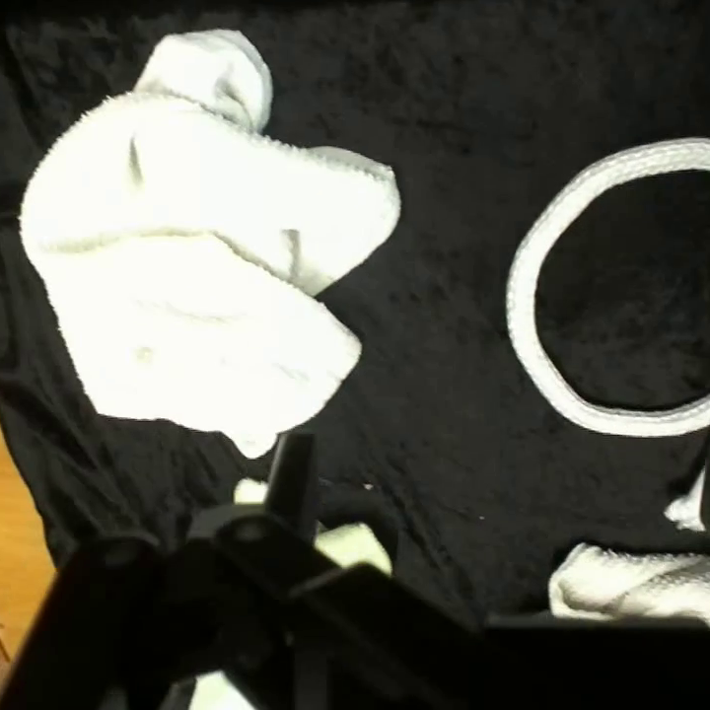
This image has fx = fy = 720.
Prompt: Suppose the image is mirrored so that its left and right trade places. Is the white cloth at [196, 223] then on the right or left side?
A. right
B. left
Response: A

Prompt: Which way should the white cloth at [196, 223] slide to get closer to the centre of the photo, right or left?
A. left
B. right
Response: B

